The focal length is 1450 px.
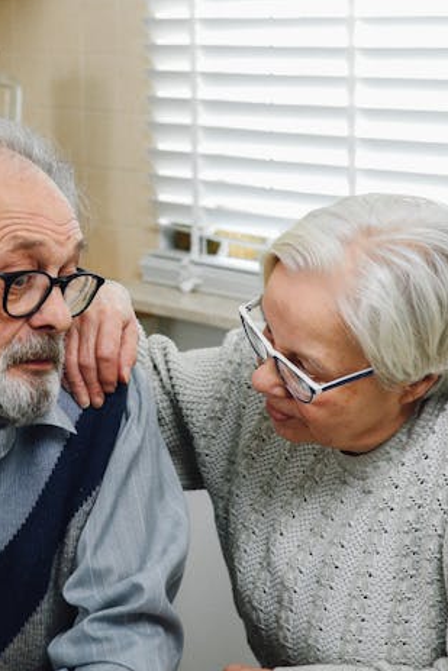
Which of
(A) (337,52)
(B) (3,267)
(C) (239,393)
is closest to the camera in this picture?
(B) (3,267)

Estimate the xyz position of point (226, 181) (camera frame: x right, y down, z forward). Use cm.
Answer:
(1, -29, 274)

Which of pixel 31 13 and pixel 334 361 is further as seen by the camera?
pixel 31 13

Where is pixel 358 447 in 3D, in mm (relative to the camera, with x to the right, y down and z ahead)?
(143, 118, 1579)

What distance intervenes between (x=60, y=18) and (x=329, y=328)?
179cm

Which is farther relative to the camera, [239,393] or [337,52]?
[337,52]

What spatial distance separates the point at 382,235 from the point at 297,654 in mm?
478

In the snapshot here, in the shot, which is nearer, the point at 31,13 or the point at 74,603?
the point at 74,603

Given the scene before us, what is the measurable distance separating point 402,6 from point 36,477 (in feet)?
3.91

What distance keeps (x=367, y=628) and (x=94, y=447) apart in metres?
0.34

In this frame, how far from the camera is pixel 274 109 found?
262 cm

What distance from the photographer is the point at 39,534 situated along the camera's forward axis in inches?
59.3

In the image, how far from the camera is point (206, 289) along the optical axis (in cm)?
281

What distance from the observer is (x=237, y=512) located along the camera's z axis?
173 cm

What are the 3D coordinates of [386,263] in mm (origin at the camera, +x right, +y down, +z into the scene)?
(164, -74, 1493)

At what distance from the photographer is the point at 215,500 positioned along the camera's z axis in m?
1.83

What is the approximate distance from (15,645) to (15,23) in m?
1.96

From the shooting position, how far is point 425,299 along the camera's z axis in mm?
1483

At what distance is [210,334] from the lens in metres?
2.80

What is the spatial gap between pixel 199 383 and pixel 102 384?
215mm

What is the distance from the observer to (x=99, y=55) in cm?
301

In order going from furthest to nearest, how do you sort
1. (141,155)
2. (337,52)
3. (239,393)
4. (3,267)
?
(141,155), (337,52), (239,393), (3,267)

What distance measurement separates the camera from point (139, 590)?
1489 millimetres
